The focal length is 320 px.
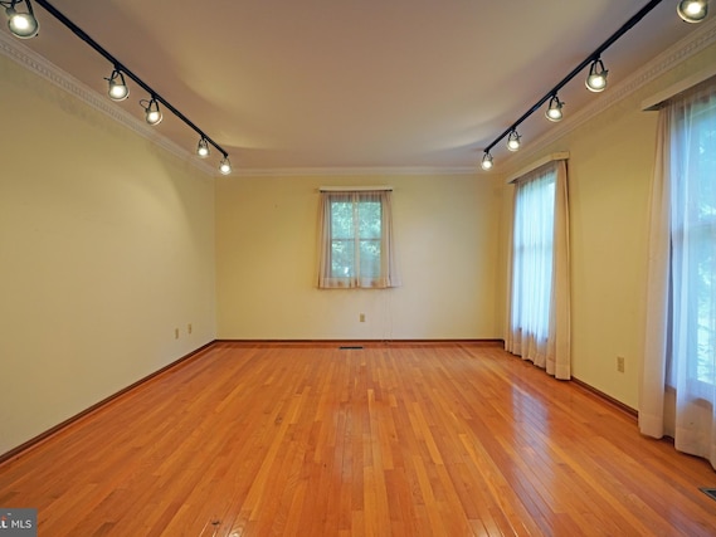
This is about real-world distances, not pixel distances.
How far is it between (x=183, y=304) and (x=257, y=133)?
2304 mm

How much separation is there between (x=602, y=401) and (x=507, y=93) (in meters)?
2.78

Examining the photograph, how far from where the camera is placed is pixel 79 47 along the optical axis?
79.7 inches

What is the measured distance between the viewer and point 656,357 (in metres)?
2.22

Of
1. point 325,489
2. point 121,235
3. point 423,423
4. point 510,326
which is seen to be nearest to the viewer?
point 325,489

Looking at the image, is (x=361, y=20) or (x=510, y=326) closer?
(x=361, y=20)

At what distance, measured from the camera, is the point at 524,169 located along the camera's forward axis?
3914 millimetres

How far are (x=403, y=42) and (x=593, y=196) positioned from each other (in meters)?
2.25

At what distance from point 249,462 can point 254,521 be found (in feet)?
1.62

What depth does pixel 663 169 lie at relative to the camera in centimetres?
218

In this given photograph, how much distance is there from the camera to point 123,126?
299 centimetres

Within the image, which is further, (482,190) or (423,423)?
(482,190)

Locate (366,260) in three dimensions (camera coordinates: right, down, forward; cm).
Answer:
(13, -12, 484)

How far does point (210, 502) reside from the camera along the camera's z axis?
1626 millimetres

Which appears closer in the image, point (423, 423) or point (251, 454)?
point (251, 454)

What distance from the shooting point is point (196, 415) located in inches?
101

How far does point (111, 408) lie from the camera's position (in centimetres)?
268

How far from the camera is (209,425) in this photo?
2.41 meters

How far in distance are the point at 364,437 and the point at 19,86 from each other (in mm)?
3303

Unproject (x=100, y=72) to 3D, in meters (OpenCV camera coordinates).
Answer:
(-1.90, -1.45, 2.30)

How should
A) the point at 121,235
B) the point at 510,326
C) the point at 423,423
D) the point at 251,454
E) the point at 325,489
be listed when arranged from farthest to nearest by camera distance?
the point at 510,326 > the point at 121,235 > the point at 423,423 > the point at 251,454 > the point at 325,489

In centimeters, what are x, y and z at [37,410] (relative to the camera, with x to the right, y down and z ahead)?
(-220, 97, 213)

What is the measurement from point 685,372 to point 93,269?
14.4 ft
